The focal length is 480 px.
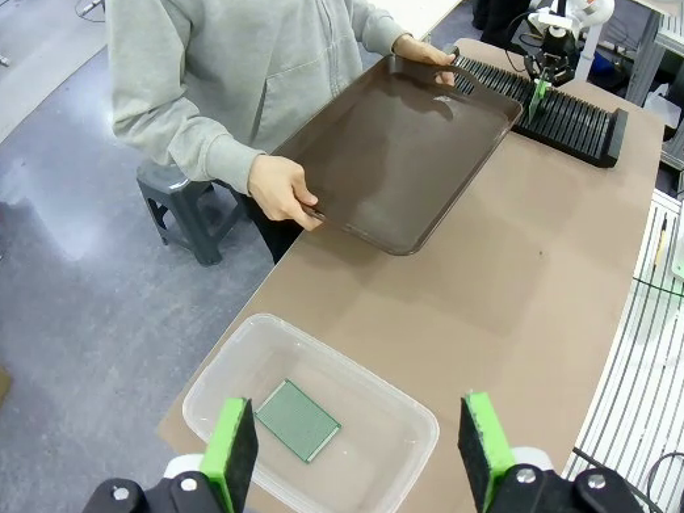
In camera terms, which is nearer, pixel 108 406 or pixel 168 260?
pixel 108 406

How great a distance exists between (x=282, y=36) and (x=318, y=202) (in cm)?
28.6

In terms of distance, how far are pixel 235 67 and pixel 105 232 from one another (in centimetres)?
165.4

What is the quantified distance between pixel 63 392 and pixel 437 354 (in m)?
1.632

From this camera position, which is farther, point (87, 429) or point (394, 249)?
point (87, 429)

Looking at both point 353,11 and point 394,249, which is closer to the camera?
point 394,249

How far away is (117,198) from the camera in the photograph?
7.067 ft

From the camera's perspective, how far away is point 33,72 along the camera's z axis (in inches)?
116.46

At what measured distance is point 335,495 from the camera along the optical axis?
641mm

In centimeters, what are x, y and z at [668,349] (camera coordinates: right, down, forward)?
(69.6, 19.7, 82.8)

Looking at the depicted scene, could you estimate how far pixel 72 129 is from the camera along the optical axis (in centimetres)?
249.4

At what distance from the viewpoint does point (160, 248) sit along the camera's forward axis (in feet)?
6.497

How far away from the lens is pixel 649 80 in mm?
1670

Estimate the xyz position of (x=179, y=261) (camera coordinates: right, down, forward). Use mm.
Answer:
(-693, 20, 1937)

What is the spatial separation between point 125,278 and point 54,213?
69.1 centimetres

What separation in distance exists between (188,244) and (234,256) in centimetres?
20.9

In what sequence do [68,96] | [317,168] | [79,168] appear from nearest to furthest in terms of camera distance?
[317,168], [79,168], [68,96]

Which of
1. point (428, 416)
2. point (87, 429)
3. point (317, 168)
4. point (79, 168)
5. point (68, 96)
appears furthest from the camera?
point (68, 96)

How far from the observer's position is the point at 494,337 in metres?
0.748

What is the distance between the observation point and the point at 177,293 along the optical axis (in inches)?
73.08

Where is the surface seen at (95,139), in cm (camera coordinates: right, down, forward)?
(-141.8, -67.3, 241.3)

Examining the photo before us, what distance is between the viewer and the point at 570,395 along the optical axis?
68.4 cm

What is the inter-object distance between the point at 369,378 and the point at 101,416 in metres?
1.438
